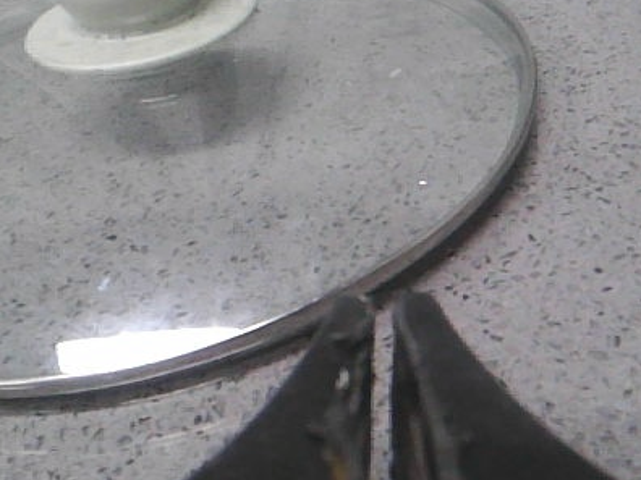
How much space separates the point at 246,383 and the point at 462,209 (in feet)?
0.225

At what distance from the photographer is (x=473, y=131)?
0.782ft

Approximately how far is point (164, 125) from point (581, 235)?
14.3cm

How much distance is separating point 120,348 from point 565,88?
155mm

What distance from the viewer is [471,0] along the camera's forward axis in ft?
1.006

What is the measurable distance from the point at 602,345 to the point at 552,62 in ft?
0.413

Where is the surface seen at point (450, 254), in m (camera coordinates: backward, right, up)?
(-0.199, 0.033, -0.004)

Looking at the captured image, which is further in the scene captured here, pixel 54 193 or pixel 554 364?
pixel 54 193

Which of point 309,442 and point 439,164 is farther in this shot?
point 439,164

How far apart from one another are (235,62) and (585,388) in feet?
0.617

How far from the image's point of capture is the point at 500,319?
0.180 m

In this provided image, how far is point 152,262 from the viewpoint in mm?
215

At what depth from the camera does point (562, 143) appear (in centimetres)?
22.7

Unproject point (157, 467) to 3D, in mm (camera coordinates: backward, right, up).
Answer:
(-166, -32, -45)

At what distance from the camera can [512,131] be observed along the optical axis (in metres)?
0.232

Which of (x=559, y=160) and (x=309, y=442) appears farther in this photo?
(x=559, y=160)

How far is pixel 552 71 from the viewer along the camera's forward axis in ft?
0.847

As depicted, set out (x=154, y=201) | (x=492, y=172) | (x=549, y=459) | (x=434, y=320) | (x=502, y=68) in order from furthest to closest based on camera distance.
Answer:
(x=502, y=68)
(x=154, y=201)
(x=492, y=172)
(x=434, y=320)
(x=549, y=459)

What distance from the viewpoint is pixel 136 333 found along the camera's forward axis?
0.196 m

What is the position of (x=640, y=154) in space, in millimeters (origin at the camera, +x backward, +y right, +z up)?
(-217, 89, 24)

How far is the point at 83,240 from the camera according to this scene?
0.747 ft

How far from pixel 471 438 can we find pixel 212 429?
0.343 ft

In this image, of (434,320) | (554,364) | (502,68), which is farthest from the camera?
(502,68)
